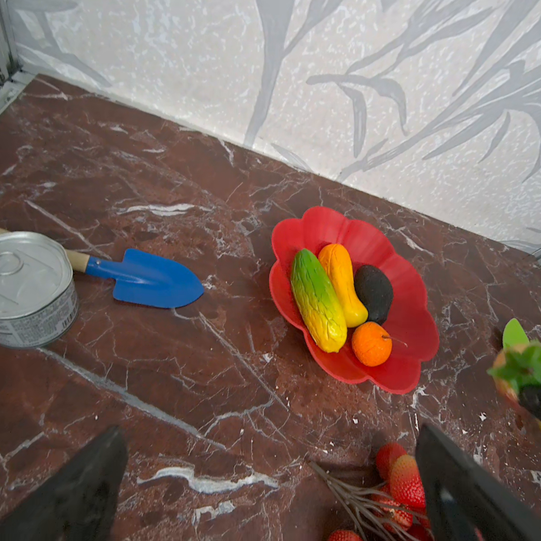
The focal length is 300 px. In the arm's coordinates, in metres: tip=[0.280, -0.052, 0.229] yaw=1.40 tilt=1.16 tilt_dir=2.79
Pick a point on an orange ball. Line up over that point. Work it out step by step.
Orange ball: pixel (372, 341)
Where the gripper would land: (168, 493)
Offset right in the image ≈ 0.209 m
Offset up in the image ≈ 0.144 m
Image right, in the arm's axes = (cos(yaw), sin(yaw)) = (cos(1.40), sin(1.40)) = (0.170, 0.985)
Image up, in the arm's axes = (-sin(yaw), cos(yaw)) = (-0.985, 0.170)
Move = offset right · image right + offset up · image up = 0.209 · (0.170, 0.985) + 0.144 · (-0.985, 0.170) = (-0.106, 0.230) m
New position = tip + move = (0.280, -0.052) + (-0.106, 0.230) = (0.174, 0.178) m
Length of the move = √((-0.106)² + 0.230²) = 0.253 m
Lined up to begin with (within 0.02 m)? 0.253 ≥ 0.02, so no
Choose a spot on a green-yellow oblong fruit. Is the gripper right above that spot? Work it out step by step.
Green-yellow oblong fruit: pixel (321, 310)
Where the gripper would land: (168, 493)
Offset right in the image ≈ 0.139 m
Offset up in the image ≈ 0.166 m
Image right, in the arm's axes = (cos(yaw), sin(yaw)) = (cos(1.40), sin(1.40)) = (0.170, 0.985)
Image up, in the arm's axes = (-sin(yaw), cos(yaw)) = (-0.985, 0.170)
Move = offset right · image right + offset up · image up = 0.139 · (0.170, 0.985) + 0.166 · (-0.985, 0.170) = (-0.140, 0.165) m
New position = tip + move = (0.280, -0.052) + (-0.140, 0.165) = (0.140, 0.113) m
Length of the move = √((-0.140)² + 0.165²) = 0.216 m
Lined up (within 0.02 m)? 0.216 ≥ 0.02, so no
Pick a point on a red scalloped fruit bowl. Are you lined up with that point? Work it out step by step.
Red scalloped fruit bowl: pixel (324, 228)
Where the gripper would land: (168, 493)
Offset right in the image ≈ 0.166 m
Offset up in the image ≈ 0.310 m
Image right, in the arm's axes = (cos(yaw), sin(yaw)) = (cos(1.40), sin(1.40)) = (0.170, 0.985)
Image up, in the arm's axes = (-sin(yaw), cos(yaw)) = (-0.985, 0.170)
Move = offset right · image right + offset up · image up = 0.166 · (0.170, 0.985) + 0.310 · (-0.985, 0.170) = (-0.277, 0.216) m
New position = tip + move = (0.280, -0.052) + (-0.277, 0.216) = (0.003, 0.164) m
Length of the move = √((-0.277)² + 0.216²) = 0.351 m
Lined up (within 0.02 m)? 0.351 ≥ 0.02, so no
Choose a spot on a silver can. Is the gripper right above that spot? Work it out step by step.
Silver can: pixel (11, 277)
Where the gripper would land: (168, 493)
Offset right in the image ≈ -0.155 m
Offset up in the image ≈ 0.129 m
Image right, in the arm's axes = (cos(yaw), sin(yaw)) = (cos(1.40), sin(1.40)) = (0.170, 0.985)
Image up, in the arm's axes = (-sin(yaw), cos(yaw)) = (-0.985, 0.170)
Move = offset right · image right + offset up · image up = -0.155 · (0.170, 0.985) + 0.129 · (-0.985, 0.170) = (-0.153, -0.131) m
New position = tip + move = (0.280, -0.052) + (-0.153, -0.131) = (0.127, -0.183) m
Length of the move = √((-0.153)² + (-0.131)²) = 0.201 m
Lined up (within 0.02 m)? 0.201 ≥ 0.02, so no
